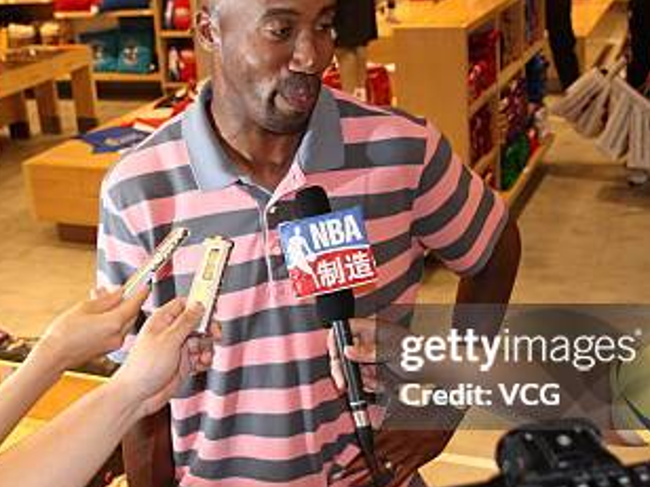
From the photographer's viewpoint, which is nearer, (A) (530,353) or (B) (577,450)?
(B) (577,450)

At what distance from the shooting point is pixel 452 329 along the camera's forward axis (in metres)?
1.72

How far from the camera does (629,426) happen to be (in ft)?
4.70

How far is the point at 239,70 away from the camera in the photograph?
1588 millimetres

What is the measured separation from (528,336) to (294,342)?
0.66m

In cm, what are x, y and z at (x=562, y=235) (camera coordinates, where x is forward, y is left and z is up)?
(525, -119, 4)

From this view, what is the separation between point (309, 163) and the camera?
61.4 inches

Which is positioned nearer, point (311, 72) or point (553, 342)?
point (311, 72)

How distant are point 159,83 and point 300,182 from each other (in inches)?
298

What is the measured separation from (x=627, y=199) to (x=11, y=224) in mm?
3493

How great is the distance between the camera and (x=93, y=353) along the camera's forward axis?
1254 mm

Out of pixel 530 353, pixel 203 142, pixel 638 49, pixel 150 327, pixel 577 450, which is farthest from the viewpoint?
pixel 638 49

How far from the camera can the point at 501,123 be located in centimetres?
531

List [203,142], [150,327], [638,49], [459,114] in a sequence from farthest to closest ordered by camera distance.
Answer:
[638,49] > [459,114] > [203,142] > [150,327]

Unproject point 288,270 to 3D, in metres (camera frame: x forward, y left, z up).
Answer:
(1.43, 0.05, -0.04)

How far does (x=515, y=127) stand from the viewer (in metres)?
5.65

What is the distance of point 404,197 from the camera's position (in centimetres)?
163

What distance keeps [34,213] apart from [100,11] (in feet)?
11.2

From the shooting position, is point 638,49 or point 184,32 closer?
point 638,49

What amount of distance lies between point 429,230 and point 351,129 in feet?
0.72

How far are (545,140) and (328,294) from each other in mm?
5116

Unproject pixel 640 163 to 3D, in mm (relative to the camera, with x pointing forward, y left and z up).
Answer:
(5711, -1714, 439)

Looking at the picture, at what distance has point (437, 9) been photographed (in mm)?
4969
